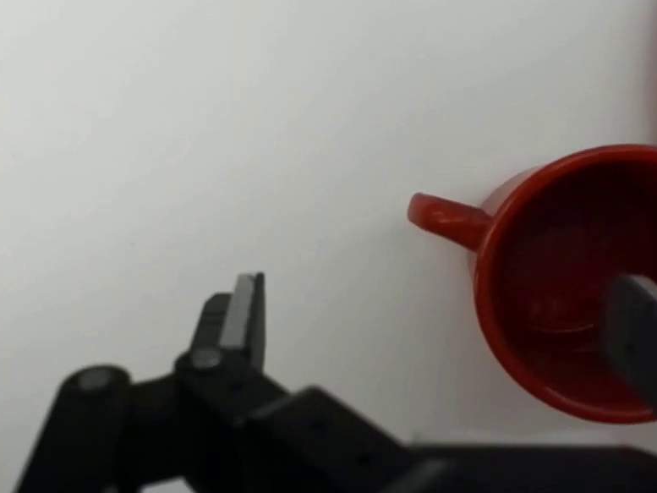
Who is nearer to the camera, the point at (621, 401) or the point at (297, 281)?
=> The point at (621, 401).
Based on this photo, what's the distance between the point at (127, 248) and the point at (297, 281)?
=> Approx. 3.5 inches.
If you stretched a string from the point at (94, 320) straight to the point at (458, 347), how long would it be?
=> Approx. 7.2 inches.
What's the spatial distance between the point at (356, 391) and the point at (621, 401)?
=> Approx. 4.9 inches.
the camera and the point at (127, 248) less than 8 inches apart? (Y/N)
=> N.
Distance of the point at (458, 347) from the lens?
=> Approx. 11.6 inches.
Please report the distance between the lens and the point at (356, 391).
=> Approx. 11.9 inches.
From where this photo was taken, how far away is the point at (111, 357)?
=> Approx. 12.5 inches.
